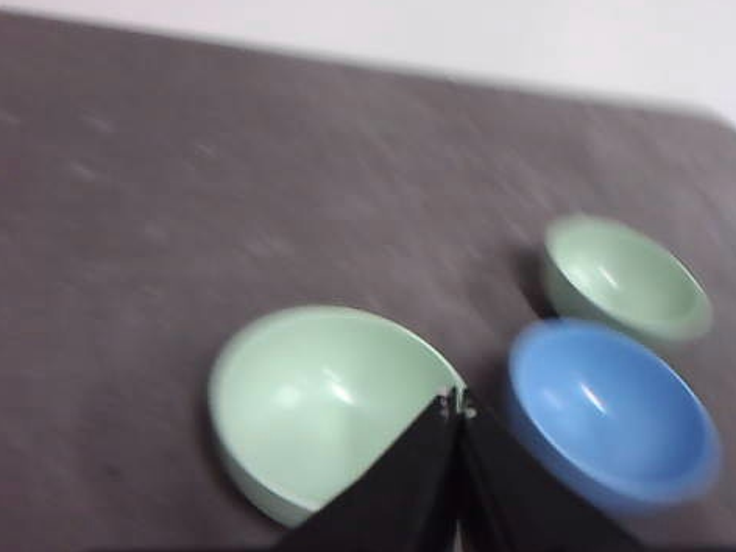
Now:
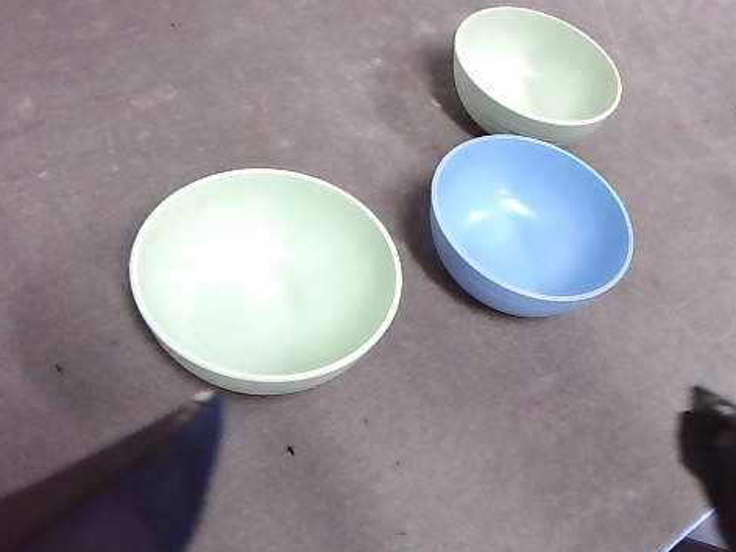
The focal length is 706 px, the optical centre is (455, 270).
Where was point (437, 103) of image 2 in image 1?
[523, 297]
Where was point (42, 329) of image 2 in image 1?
[109, 429]
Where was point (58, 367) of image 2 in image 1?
[113, 469]
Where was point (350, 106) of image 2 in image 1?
[441, 284]
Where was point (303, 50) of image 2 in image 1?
[406, 231]
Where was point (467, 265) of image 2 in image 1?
[542, 442]
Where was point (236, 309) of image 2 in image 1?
[300, 446]
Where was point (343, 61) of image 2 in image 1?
[441, 246]
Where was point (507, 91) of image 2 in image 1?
[591, 298]
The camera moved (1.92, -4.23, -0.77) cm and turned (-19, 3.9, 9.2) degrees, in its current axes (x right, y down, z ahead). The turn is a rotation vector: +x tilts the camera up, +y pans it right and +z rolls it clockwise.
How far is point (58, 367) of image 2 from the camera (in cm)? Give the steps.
In image 1: (113, 469)
Lens distortion: small
Without the rotation = (113, 469) rotated by (19, -3.9, -9.2) degrees = (88, 288)
Disparity in y = 288 − 367 = -79 px
Pixels from centre = 288 − 270 = 18 px
Depth = (focal length × move down − pixels from centre × move ahead) / disparity = (706 × (-4.23) − 18 × (-0.77)) / (-79) = (-2986.38 − (-13.86)) / (-79) = -2972.52 / (-79) = 37.6 cm
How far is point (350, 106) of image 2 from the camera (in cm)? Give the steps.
In image 1: (441, 284)
Lens distortion: small
Without the rotation = (441, 284) rotated by (19, -3.9, -9.2) degrees = (374, 49)
Disparity in y = 49 − 106 = -57 px
Pixels from centre = 49 − 270 = -221 px
Depth = (focal length × move down − pixels from centre × move ahead) / disparity = (706 × (-4.23) − (-221) × (-0.77)) / (-57) = (-2986.38 − 170.17) / (-57) = -3156.55 / (-57) = 55.4 cm
